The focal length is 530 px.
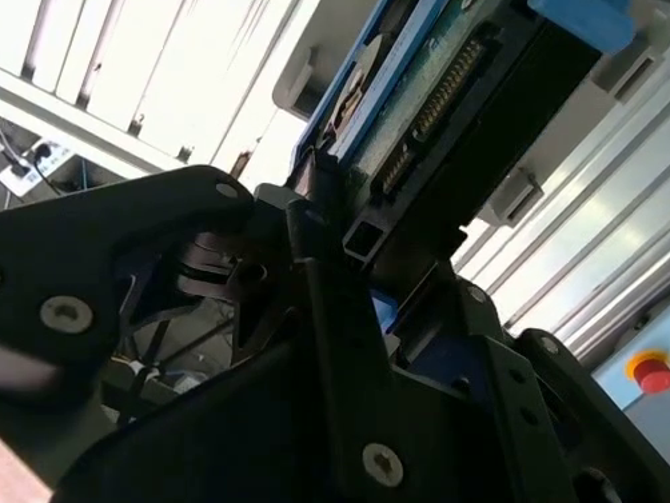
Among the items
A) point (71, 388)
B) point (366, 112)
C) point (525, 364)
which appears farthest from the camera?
point (366, 112)

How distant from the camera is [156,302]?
10.1 cm

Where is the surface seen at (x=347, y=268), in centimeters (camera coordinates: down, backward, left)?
(0.3, -10.3, -0.2)

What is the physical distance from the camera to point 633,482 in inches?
3.66

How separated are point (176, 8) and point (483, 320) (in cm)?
31.5

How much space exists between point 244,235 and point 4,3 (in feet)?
1.129

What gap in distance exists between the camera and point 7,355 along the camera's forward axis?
0.061m

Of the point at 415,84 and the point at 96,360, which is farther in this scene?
the point at 415,84

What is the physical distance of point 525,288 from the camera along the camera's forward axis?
0.463m

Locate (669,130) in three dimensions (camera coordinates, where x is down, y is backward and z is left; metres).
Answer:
(-0.088, -0.379, -0.242)

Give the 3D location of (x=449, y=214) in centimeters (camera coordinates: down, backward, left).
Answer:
(-0.9, -12.1, -2.6)

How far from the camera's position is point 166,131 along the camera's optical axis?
0.389m

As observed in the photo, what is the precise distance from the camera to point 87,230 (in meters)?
0.083

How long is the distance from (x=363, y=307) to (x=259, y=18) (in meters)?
0.305

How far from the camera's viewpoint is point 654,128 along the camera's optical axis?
1.246 feet

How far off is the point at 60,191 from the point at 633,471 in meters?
1.410

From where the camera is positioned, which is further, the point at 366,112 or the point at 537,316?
the point at 537,316

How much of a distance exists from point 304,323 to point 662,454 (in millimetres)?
590

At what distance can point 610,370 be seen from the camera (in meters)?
0.463

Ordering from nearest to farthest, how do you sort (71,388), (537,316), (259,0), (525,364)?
1. (71,388)
2. (525,364)
3. (259,0)
4. (537,316)

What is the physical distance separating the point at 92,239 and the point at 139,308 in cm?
2.1

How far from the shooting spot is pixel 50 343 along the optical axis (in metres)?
0.064
